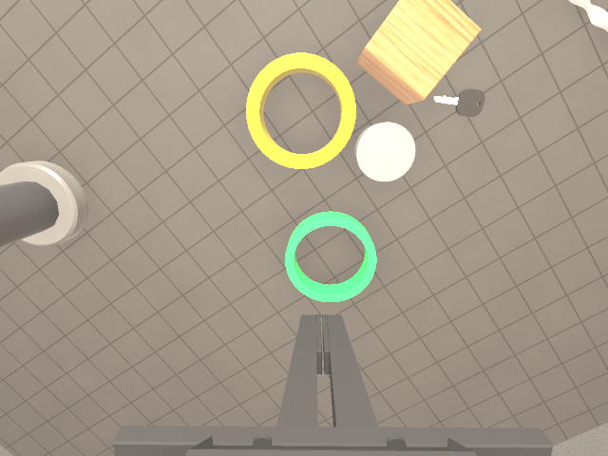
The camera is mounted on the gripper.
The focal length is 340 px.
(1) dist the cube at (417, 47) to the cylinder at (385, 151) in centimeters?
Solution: approx. 9.0 cm
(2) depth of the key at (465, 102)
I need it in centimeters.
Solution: approx. 31.9 cm
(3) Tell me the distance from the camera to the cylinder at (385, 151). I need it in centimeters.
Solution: approx. 31.8 cm
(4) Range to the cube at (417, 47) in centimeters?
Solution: approx. 25.6 cm
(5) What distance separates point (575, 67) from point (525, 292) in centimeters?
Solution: approx. 22.6 cm
